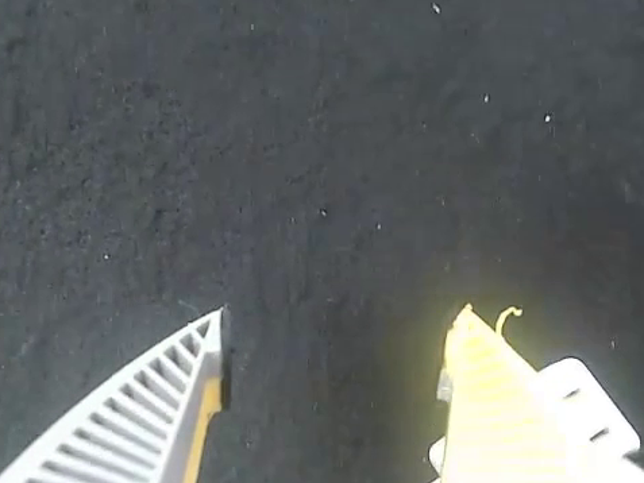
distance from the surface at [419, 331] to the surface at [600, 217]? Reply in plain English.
Somewhere around 7.7 cm.
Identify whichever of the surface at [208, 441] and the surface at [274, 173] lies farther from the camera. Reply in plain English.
The surface at [274, 173], by depth.
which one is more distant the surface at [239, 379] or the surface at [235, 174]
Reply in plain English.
The surface at [235, 174] sits farther back.
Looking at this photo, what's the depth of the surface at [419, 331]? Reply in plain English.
I'd estimate 20.0 cm.
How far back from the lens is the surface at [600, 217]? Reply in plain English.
Somewhere near 22.0 cm.
